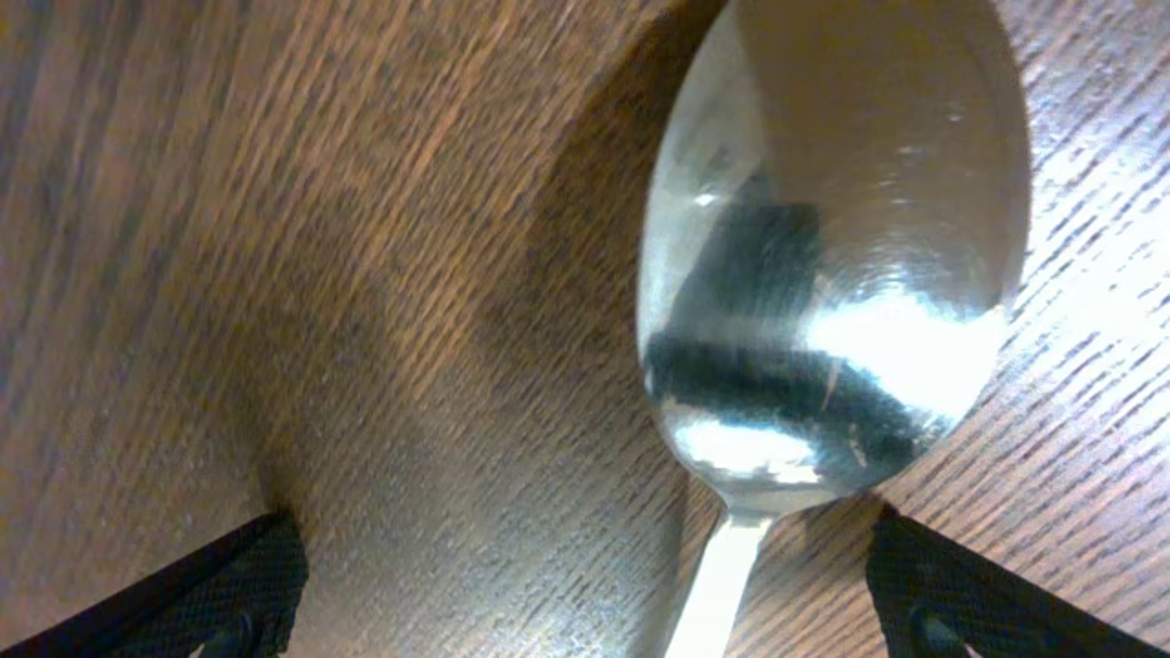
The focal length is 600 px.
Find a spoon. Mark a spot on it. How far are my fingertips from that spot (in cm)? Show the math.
Where the fingertips would meet: at (578, 544), depth ≈ 9.5 cm
Spoon: at (834, 238), depth ≈ 6.3 cm
Forward = object depth - fingertip depth = 6.3 - 9.5 = -3.2 cm
Right of the fingertips ≈ 2.7 cm
Down from the fingertips ≈ -4.4 cm
Total distance = √(forward² + right² + down²) = √((-3.2)² + 2.7² + (-4.4)²) = 6.1 cm
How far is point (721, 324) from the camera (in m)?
0.067
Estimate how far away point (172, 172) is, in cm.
7.2
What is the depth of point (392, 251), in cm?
7.6
